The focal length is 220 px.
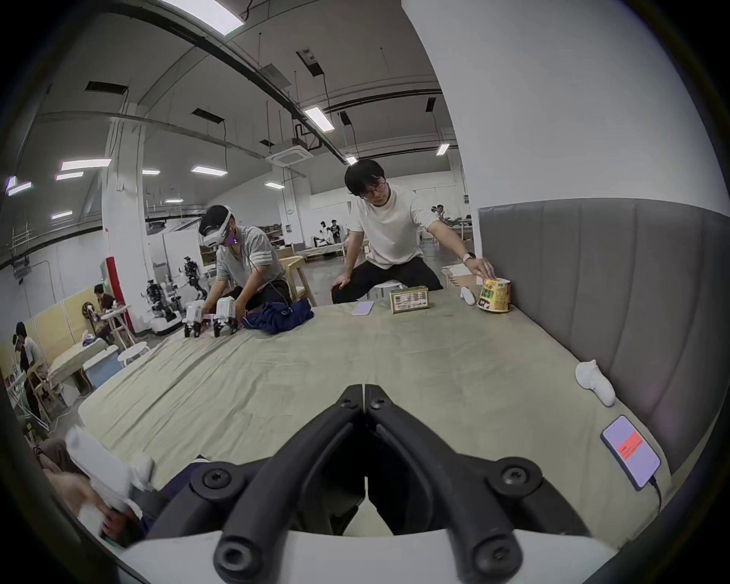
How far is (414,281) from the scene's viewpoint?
1.26 meters

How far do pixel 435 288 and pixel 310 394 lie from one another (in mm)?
931

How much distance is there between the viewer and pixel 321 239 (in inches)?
369.21

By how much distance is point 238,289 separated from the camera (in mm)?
1405

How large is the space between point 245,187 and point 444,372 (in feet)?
39.04

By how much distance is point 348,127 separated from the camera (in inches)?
276.60

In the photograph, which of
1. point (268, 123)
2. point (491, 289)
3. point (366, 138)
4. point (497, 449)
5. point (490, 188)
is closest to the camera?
point (497, 449)

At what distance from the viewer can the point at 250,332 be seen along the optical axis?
0.92 meters

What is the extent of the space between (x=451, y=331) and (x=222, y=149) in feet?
30.49

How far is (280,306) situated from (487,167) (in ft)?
4.03

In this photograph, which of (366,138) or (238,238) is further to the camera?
(366,138)

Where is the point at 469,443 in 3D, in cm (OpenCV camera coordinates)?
(17.4, 25.2, 27.5)

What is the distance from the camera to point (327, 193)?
8744 millimetres

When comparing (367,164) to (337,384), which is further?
(367,164)

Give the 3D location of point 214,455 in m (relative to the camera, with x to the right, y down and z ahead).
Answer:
(-0.311, 0.336, 0.288)

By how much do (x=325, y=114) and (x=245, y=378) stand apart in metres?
4.86

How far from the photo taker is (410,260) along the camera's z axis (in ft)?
4.37

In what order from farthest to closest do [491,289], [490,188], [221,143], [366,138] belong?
[366,138] > [221,143] > [490,188] > [491,289]

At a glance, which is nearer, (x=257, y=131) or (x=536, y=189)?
(x=536, y=189)

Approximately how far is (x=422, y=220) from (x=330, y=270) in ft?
15.18

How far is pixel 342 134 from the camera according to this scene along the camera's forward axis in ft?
24.41

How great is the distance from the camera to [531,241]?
0.52 meters

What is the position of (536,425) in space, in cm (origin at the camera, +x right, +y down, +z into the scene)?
(30.3, 23.5, 25.5)
